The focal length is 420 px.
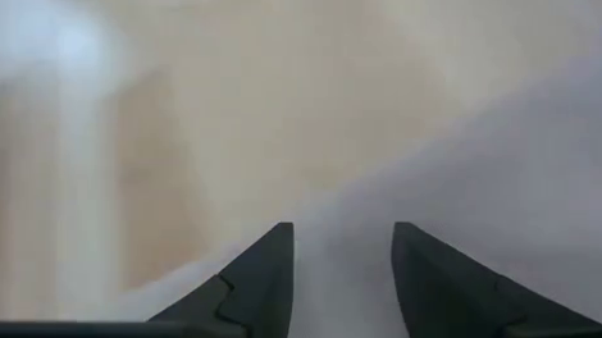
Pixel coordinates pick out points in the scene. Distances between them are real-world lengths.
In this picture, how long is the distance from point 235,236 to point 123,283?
47mm

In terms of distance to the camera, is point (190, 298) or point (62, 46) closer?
point (190, 298)

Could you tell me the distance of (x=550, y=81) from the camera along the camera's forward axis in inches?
4.74

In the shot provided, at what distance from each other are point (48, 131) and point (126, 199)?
78 mm

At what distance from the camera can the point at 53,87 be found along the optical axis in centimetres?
22.7

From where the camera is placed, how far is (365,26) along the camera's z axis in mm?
158

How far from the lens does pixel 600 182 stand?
10.5 cm

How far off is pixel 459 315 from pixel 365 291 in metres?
0.05

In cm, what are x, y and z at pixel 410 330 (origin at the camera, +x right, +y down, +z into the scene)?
(2.4, 3.6, 9.2)

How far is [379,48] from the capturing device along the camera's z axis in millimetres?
150

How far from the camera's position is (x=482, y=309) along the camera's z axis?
6.4 centimetres

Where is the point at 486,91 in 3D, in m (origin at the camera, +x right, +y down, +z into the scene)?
(0.057, -0.024, 0.127)

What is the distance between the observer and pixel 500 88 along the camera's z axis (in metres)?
0.13

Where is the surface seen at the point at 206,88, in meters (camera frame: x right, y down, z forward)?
(-0.040, -0.034, 0.178)

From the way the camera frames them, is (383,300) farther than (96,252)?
No

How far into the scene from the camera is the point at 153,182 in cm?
16.7

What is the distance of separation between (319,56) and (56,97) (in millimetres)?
150

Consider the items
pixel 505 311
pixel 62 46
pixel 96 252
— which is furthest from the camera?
pixel 62 46

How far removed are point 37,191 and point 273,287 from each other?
0.17 m

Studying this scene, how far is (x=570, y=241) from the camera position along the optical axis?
0.10 meters

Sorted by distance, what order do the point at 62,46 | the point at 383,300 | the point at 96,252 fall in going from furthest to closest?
the point at 62,46
the point at 96,252
the point at 383,300

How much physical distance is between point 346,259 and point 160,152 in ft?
0.30
